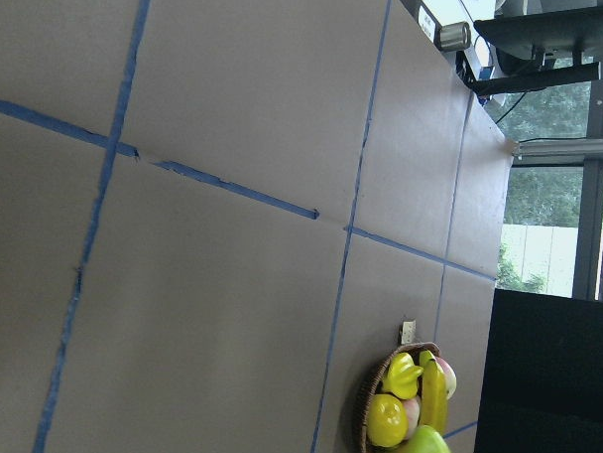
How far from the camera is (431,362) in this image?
30.77 inches

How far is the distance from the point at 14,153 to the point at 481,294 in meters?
1.164

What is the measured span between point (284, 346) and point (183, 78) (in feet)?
1.126

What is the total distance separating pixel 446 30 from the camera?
3.291ft

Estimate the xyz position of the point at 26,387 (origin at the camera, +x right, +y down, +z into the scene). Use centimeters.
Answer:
(-21.0, 12.3, 35.0)

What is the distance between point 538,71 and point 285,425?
106.2 centimetres

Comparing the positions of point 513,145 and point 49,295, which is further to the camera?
point 513,145

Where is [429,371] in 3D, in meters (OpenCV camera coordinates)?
(0.214, 0.241, 0.773)

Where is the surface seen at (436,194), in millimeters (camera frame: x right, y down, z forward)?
(279, -67, 954)

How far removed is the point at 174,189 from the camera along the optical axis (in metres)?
0.446

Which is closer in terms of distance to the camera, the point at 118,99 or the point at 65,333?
the point at 65,333

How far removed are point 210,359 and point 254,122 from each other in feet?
0.874

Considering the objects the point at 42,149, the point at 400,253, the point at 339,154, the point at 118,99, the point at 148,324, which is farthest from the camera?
the point at 400,253

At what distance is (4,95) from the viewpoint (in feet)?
1.071

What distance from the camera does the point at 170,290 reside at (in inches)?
17.68

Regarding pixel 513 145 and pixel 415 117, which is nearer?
pixel 415 117

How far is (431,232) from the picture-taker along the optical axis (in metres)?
0.948

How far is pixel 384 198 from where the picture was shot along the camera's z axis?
2.554 feet

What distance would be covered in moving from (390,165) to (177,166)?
441 millimetres

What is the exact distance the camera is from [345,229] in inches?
27.17

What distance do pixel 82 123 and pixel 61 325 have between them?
163mm

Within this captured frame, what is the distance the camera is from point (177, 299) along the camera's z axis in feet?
1.496

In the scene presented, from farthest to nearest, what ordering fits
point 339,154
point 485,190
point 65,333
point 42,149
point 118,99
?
point 485,190 → point 339,154 → point 118,99 → point 65,333 → point 42,149
